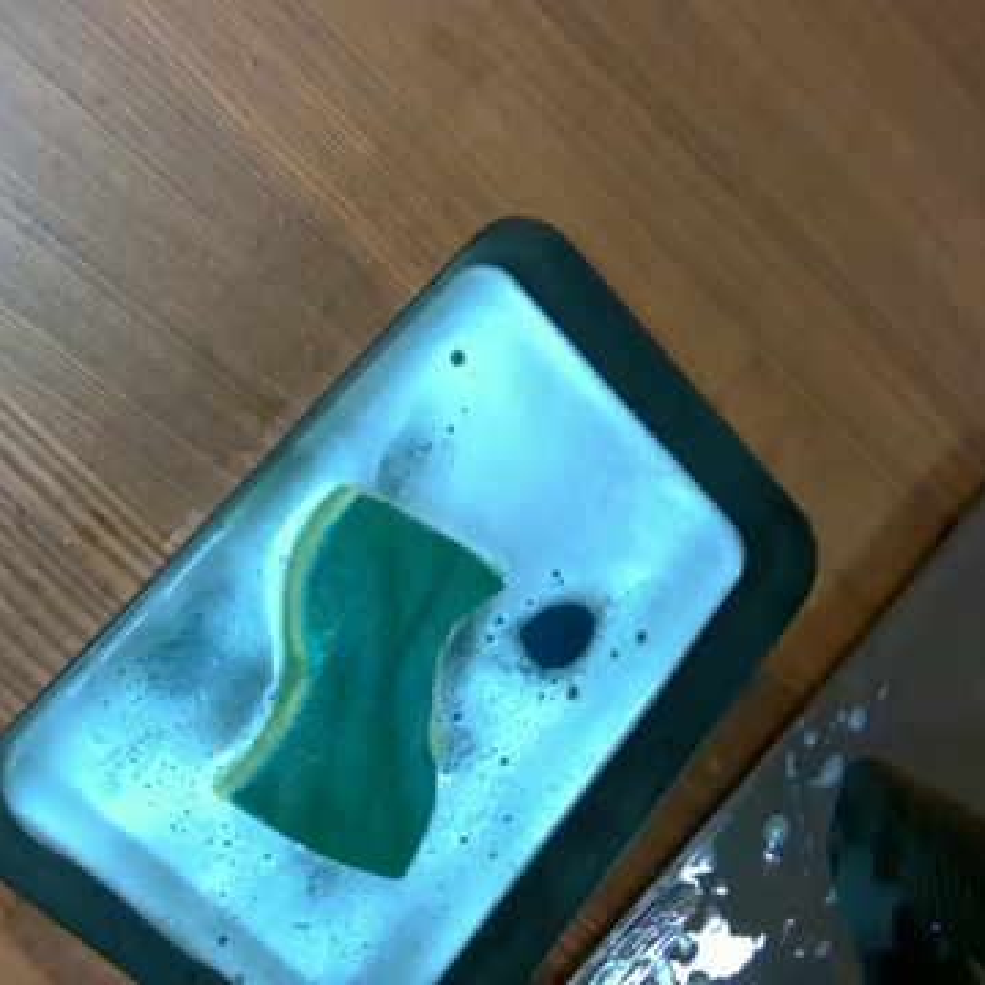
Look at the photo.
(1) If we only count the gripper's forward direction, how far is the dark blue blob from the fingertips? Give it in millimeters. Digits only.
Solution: 211
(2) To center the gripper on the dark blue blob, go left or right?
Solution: right
